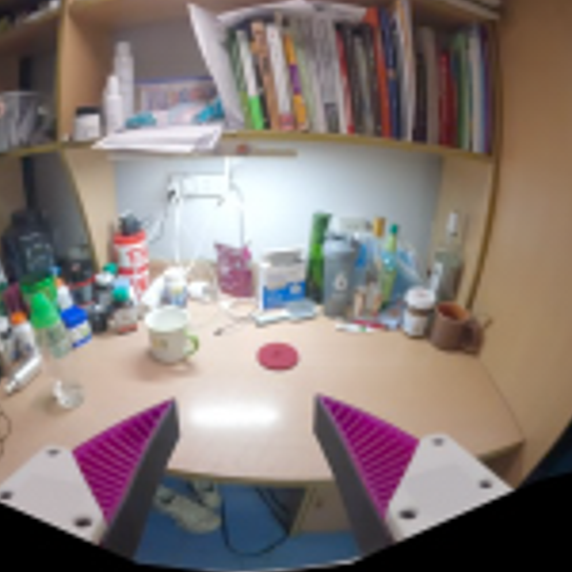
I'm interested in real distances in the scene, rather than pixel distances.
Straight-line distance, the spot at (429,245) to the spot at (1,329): 130.1 cm.
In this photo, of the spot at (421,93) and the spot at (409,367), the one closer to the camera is the spot at (421,93).
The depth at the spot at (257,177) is 99.7 cm.
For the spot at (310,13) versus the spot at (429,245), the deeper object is the spot at (429,245).
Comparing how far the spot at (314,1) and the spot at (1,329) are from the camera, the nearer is the spot at (314,1).
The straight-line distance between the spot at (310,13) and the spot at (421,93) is 28.2 cm.
